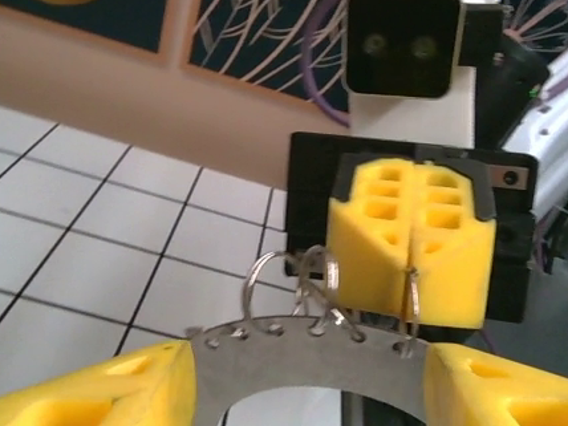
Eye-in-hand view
**Question:** Which one is closer to the lens, the surface at (151, 377) or the surface at (498, 276), in this image? Reply in plain English.
**Answer:** The surface at (151, 377) is closest.

**Question:** The surface at (390, 124) — depth, in centimetres? Reply in plain English.
**Answer:** About 21.8 centimeters.

**Question:** ok so the surface at (511, 385) and the surface at (81, 256), which one is further away from the camera in this shot
Reply in plain English.
**Answer:** The surface at (81, 256) sits farther back.

**Question:** Can you tell me whether the surface at (78, 153) or the surface at (234, 141) is closer to the camera? Reply in plain English.
**Answer:** I'd say the surface at (78, 153).

**Question:** What's the spatial distance between the surface at (511, 385) and the surface at (498, 276), in centimetres? Reply in plain English.
**Answer:** Just about 14.3 centimeters.

